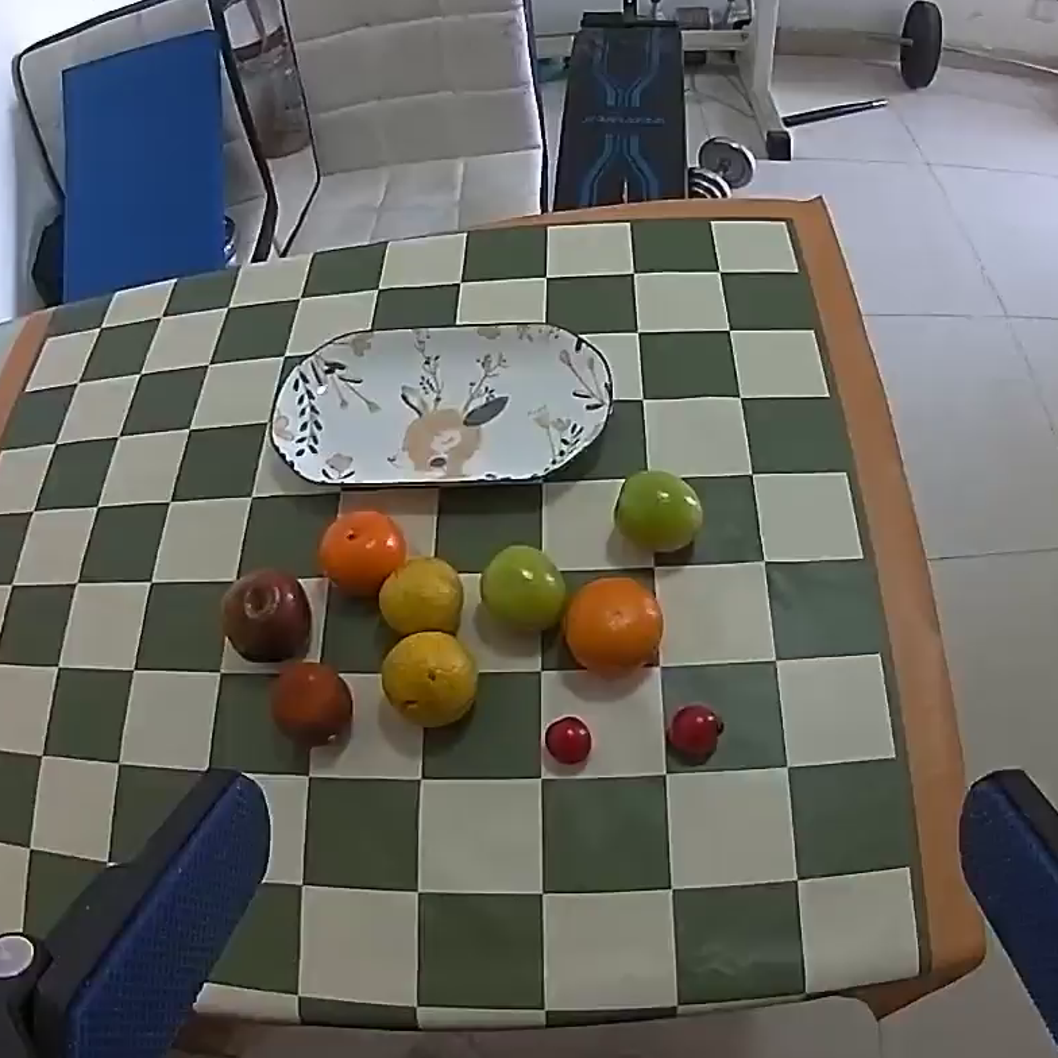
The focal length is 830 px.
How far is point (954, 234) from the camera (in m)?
1.83
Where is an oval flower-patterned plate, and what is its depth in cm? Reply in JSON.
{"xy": [390, 404], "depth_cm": 66.1}
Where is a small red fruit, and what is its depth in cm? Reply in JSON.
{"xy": [563, 738], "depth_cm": 51.1}
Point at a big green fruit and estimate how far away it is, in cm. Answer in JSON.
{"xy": [660, 513], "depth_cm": 56.1}
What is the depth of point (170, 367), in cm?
70.4
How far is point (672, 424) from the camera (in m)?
0.65
